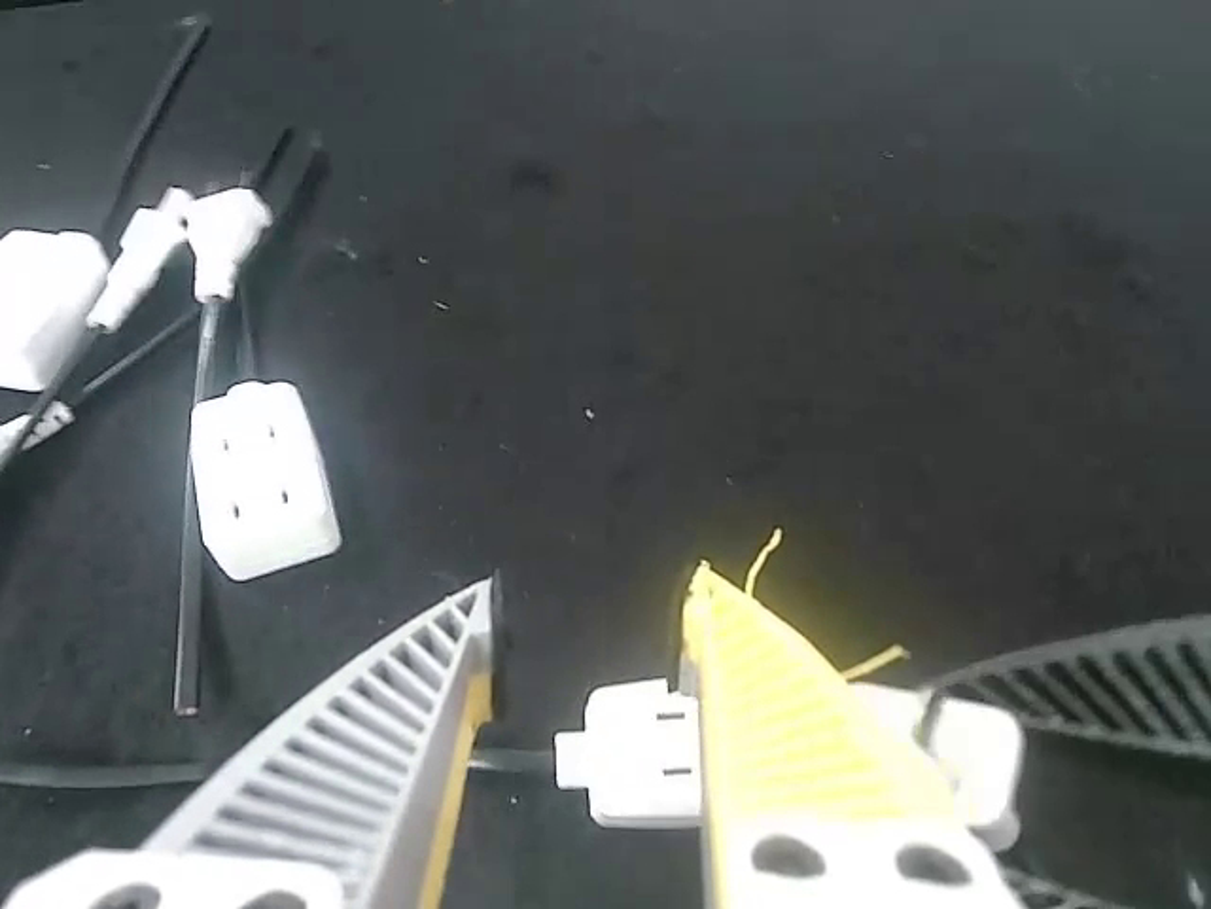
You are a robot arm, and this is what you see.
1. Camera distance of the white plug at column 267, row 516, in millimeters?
224mm, roughly.
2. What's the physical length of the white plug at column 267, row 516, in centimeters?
That's around 5.4cm.
